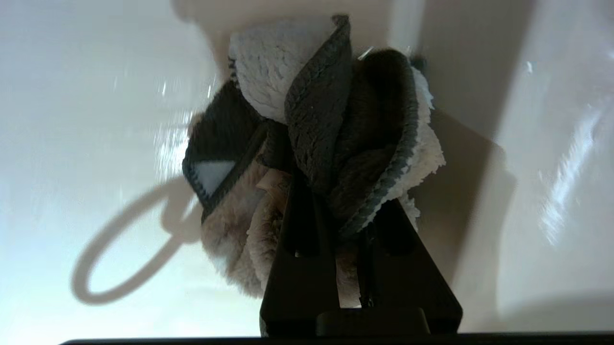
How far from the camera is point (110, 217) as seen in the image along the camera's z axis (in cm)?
14.7

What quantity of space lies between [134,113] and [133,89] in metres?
0.010

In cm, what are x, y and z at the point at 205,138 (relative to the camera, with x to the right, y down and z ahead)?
(-4.6, -1.8, 13.9)

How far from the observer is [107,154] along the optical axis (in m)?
0.141

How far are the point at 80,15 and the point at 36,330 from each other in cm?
14.9

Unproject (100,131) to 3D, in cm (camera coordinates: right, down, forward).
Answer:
(-9.3, -2.1, 13.8)

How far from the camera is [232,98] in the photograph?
0.140 meters

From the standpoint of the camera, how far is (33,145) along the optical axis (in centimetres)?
13.3

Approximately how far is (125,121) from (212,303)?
0.104 meters

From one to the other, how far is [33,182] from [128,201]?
0.039 m

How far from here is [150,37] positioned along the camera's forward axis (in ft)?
0.438

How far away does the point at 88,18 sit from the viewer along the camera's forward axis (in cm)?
12.7

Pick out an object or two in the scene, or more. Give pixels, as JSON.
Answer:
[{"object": "towel", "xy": [316, 96]}]

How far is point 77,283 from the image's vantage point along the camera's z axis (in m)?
0.151

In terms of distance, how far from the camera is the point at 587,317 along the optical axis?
0.264m
